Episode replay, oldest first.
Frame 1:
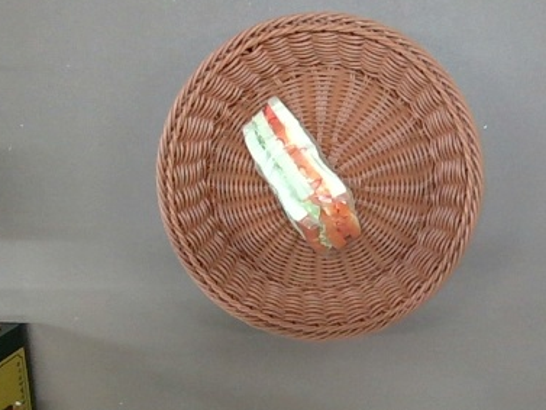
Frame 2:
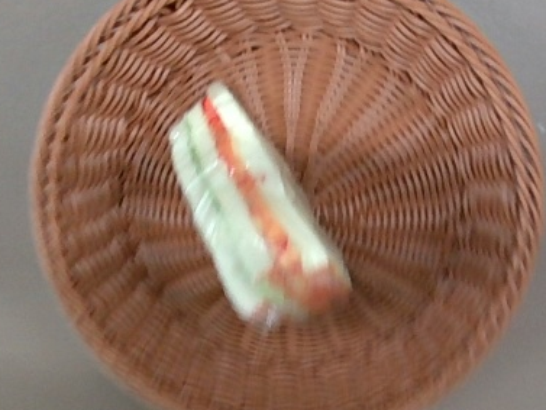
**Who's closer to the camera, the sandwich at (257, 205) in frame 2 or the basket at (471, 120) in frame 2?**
The sandwich.

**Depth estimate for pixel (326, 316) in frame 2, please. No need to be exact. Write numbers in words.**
Thirty-eight centimetres.

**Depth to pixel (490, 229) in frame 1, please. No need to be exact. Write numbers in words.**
Fifty-four centimetres.

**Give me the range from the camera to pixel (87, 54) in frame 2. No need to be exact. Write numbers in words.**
Thirty-one centimetres.

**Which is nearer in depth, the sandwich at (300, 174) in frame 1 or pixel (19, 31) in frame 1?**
The sandwich at (300, 174) in frame 1.

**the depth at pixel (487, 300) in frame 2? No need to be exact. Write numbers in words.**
Thirty-three centimetres.

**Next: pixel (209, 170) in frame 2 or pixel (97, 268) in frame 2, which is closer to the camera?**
Pixel (209, 170) in frame 2.

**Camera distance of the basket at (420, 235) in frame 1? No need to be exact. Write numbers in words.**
Fifty-three centimetres.

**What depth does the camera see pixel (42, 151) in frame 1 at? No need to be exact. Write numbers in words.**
Fifty-nine centimetres.

